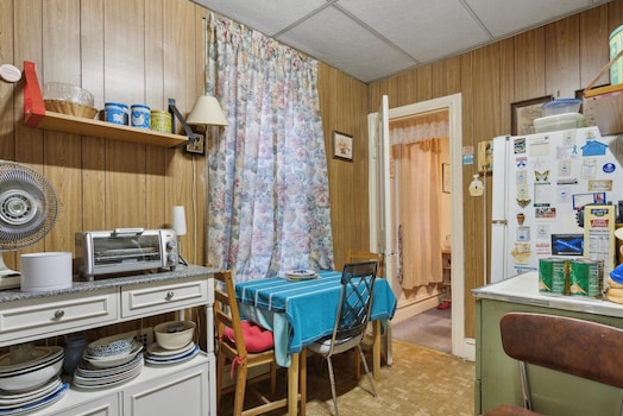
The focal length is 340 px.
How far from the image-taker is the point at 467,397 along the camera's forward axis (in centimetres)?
225

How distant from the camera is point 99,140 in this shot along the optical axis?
1951 mm

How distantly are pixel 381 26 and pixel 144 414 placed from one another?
9.28 feet

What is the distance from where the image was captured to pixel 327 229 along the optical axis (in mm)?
2986

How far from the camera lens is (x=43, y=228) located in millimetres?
1532

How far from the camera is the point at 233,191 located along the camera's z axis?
7.90 ft

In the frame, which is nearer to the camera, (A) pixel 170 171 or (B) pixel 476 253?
(A) pixel 170 171

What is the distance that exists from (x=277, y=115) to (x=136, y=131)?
43.6 inches

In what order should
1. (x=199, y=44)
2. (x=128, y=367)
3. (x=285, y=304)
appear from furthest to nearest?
(x=199, y=44) → (x=285, y=304) → (x=128, y=367)

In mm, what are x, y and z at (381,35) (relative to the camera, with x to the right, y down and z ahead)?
(549, -1348, 2715)

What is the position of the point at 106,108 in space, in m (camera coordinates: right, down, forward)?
(-1.06, -0.51, 1.85)

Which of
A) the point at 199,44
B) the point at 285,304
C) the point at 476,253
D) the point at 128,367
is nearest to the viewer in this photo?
the point at 128,367

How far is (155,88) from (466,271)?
8.95 feet

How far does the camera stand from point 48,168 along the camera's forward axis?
5.88 ft

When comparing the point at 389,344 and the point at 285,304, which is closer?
the point at 285,304

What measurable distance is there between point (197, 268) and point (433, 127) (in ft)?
8.60

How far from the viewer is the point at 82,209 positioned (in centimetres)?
187

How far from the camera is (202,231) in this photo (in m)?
2.34

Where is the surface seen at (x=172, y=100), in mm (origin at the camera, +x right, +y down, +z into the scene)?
(-847, -659, 2173)

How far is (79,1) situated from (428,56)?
8.33 ft

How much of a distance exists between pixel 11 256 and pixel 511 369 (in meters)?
2.25

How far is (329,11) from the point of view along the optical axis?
242 cm

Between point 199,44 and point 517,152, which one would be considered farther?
point 199,44
